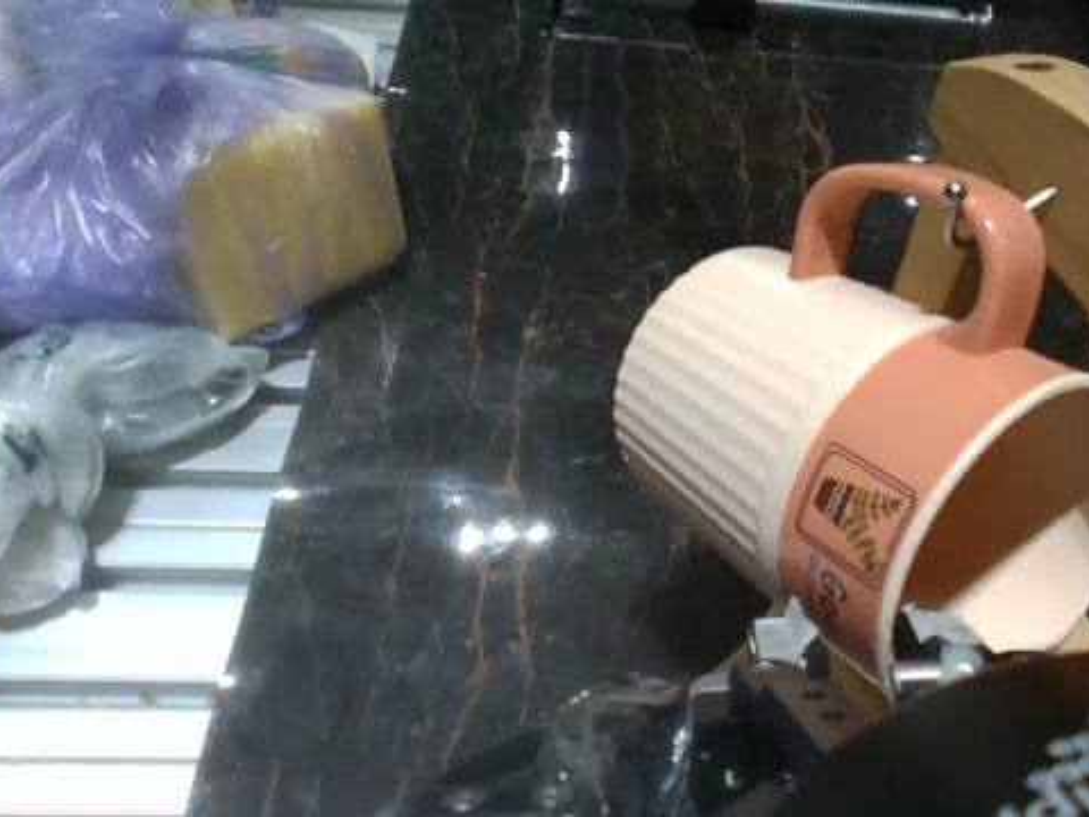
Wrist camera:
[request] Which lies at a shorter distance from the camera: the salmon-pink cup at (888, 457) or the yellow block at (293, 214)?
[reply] the salmon-pink cup
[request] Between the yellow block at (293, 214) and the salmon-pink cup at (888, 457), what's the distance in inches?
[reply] 12.0 inches
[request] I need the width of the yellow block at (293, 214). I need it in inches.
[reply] 2.8 inches
